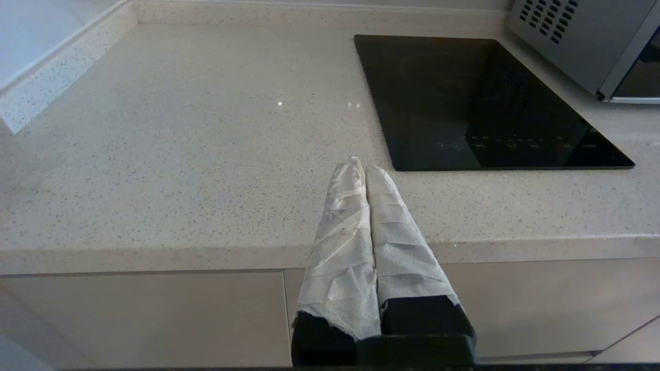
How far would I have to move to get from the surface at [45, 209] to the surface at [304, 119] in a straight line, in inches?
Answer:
12.0 inches or so.
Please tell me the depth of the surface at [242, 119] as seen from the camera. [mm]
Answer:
Around 458 millimetres.
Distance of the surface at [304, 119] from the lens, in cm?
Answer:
46.5 centimetres.
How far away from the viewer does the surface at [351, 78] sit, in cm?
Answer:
Its depth is about 56.5 centimetres.
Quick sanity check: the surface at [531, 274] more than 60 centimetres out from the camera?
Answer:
no
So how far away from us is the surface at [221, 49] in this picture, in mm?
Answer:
Depth: 630 millimetres.
